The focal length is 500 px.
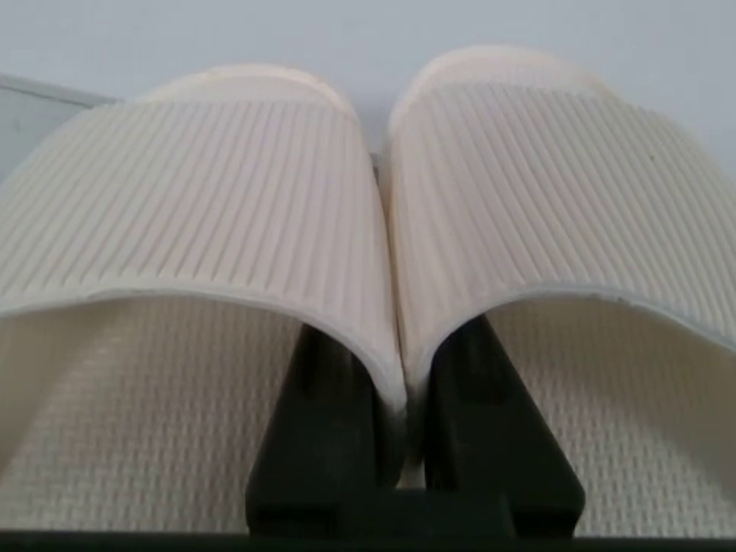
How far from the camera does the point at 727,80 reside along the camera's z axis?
38.1 centimetres

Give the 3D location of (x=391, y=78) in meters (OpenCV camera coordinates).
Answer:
(0.018, -0.149, 0.379)

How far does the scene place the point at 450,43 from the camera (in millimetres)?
394

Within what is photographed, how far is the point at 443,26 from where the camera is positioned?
40.8cm

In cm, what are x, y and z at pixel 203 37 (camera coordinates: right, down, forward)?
(-14.1, -20.4, 42.2)

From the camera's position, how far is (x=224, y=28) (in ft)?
1.399

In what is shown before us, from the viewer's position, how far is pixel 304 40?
0.410m

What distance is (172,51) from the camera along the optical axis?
0.414 metres

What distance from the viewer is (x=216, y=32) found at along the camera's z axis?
1.388ft

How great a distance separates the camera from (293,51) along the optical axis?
1.322 ft

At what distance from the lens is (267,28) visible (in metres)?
0.422

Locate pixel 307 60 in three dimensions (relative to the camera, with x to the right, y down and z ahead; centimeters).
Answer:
(-4.8, -17.2, 39.6)
